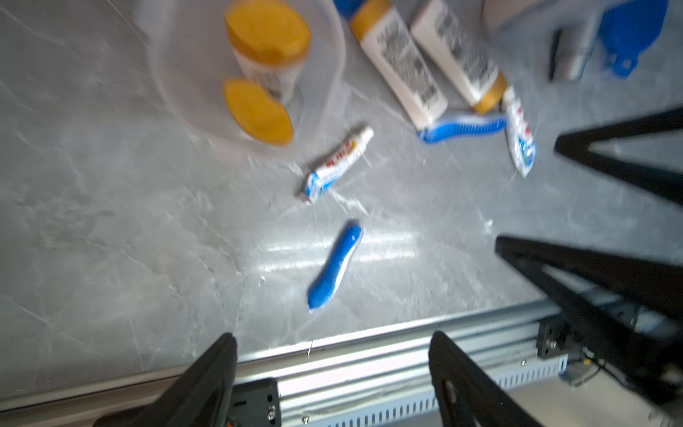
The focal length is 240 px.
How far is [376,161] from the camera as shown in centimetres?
26.7

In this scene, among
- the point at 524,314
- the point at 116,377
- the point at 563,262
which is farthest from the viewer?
the point at 524,314

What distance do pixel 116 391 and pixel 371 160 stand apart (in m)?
0.37

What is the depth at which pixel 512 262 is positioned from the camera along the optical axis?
126mm

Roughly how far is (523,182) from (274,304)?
35.0 cm

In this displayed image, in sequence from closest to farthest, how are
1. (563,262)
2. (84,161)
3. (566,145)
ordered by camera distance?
(563,262)
(566,145)
(84,161)

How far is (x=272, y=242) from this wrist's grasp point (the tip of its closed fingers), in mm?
180

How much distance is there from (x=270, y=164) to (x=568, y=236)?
1.423 ft

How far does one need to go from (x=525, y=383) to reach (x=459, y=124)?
1.409 feet

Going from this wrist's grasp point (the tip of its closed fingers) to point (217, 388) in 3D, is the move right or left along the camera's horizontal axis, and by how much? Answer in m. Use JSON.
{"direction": "left", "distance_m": 0.037}

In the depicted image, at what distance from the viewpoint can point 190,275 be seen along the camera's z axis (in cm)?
25.1

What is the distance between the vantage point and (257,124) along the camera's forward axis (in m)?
0.12

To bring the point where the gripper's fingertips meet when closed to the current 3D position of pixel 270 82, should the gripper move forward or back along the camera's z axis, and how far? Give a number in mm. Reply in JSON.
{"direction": "forward", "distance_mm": 45}

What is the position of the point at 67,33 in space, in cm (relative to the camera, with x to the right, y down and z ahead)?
(-21.3, -13.3, 19.1)

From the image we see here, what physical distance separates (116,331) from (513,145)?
485 mm

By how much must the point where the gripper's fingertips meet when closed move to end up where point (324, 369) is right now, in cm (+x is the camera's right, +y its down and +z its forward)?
(-1.2, 14.5, 21.7)

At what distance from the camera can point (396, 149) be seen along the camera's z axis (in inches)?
10.58

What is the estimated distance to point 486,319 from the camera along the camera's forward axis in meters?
0.36

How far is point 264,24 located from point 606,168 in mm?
214

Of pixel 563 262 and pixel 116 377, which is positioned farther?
pixel 116 377

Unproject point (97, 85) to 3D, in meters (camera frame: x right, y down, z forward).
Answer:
(-0.200, -0.099, 0.202)

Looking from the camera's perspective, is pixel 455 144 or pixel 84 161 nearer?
pixel 84 161

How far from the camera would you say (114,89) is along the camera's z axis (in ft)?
0.67

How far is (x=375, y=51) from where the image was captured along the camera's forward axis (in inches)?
8.78

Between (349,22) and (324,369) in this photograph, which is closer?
(349,22)

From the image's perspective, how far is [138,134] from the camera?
0.21 metres

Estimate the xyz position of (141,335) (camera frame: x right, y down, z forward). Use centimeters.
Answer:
(-20.4, 12.4, 25.3)
